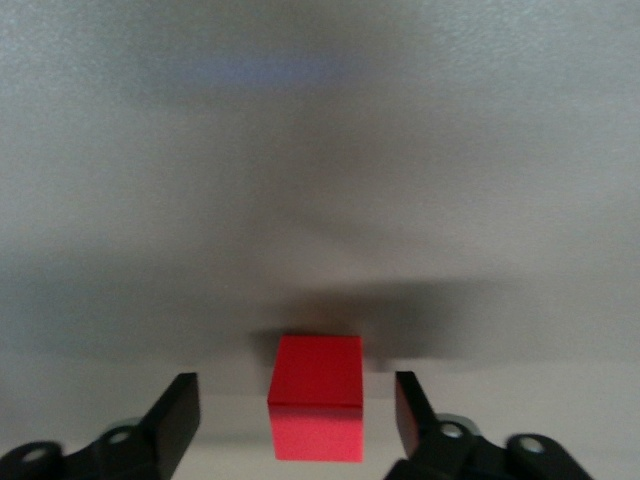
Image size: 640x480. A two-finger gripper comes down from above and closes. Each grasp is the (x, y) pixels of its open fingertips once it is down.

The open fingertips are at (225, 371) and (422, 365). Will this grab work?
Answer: Yes

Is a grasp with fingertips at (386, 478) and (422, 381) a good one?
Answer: No

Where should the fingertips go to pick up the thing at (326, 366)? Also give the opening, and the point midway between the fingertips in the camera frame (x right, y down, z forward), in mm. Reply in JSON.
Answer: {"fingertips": [[256, 375], [388, 380]], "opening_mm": 55, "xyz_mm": [0, 57, 162]}

